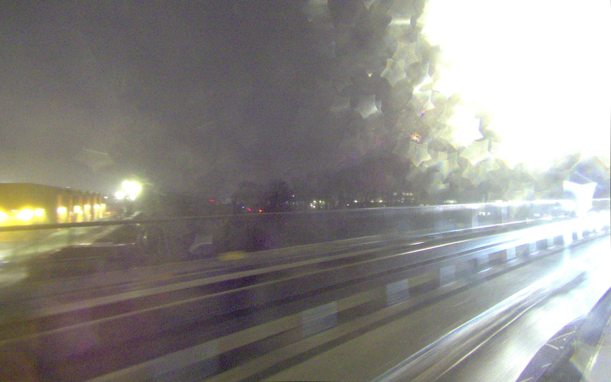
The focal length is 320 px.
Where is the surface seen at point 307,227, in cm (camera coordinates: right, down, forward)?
(13, 81, 662)

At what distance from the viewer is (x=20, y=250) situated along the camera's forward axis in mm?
3760

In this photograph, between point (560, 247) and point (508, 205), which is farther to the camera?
point (508, 205)

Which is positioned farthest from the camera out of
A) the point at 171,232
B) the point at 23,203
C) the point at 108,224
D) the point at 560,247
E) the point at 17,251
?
the point at 23,203

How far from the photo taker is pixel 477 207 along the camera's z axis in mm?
11452

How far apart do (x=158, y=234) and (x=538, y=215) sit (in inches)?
656

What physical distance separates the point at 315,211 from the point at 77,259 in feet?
127

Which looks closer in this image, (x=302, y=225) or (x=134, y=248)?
(x=302, y=225)

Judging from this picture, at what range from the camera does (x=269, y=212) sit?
600 centimetres

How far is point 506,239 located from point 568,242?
477cm

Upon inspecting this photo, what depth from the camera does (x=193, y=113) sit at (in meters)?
1.62

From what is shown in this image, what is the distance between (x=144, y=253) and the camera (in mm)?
58064

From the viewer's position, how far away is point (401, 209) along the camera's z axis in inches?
341

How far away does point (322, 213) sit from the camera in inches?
277

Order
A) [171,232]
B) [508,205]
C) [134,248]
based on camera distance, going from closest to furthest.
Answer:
[171,232] < [508,205] < [134,248]

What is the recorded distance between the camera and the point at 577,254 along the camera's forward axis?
709 centimetres

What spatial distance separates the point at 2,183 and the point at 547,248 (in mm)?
92879

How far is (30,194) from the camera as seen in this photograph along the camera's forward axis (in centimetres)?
7009

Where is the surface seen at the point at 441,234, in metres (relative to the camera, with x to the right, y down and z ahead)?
(4.48, 1.45, 10.08)

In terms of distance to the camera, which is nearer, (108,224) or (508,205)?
(108,224)

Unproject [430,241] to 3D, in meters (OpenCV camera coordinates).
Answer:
(3.58, 1.46, 8.79)

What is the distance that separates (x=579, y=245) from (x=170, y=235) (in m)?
10.0

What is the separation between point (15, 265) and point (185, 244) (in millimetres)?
28826
